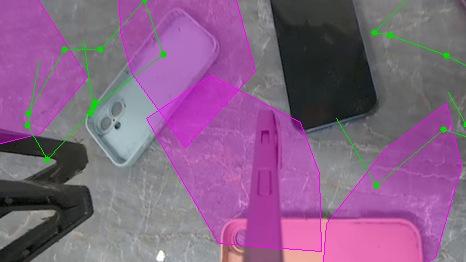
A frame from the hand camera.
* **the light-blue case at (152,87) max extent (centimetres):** 15.4
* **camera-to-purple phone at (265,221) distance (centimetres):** 8.6
